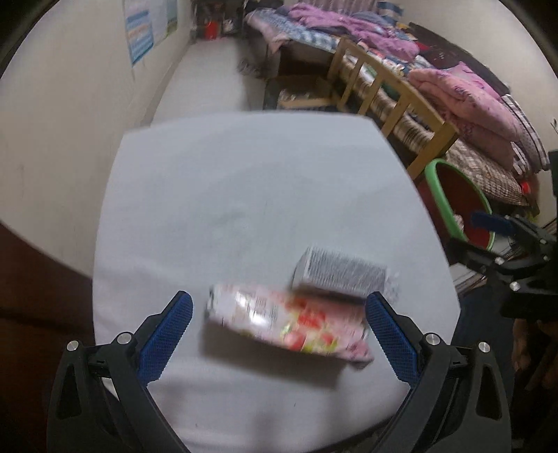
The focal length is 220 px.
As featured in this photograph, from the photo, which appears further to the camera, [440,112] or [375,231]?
[440,112]

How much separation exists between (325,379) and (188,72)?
2.00 meters

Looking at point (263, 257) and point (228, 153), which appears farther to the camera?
point (228, 153)

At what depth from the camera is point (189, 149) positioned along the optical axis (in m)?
0.31

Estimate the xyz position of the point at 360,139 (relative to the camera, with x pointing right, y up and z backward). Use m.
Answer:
(0.164, 0.194, -0.381)

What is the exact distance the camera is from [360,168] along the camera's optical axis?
0.34 meters

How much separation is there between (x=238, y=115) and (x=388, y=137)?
54.1cm

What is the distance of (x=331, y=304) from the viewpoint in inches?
8.47

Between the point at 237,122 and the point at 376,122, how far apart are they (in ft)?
1.93

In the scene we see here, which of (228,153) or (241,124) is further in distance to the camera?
(241,124)

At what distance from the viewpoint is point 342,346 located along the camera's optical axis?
0.17 meters

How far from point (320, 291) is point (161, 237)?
0.655 ft

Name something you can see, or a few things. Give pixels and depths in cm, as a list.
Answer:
- pink snack wrapper (289,322): 17.9 cm
- table (243,181): 29.4 cm
- white packet (340,273): 20.1 cm

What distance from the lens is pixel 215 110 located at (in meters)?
1.04

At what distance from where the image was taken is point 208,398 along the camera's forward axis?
172 mm

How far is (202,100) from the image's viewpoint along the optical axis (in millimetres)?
1078

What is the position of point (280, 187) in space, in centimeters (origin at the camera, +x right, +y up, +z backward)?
(0.1, 6.7, -29.8)

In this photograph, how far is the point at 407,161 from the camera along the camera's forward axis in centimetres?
55.9
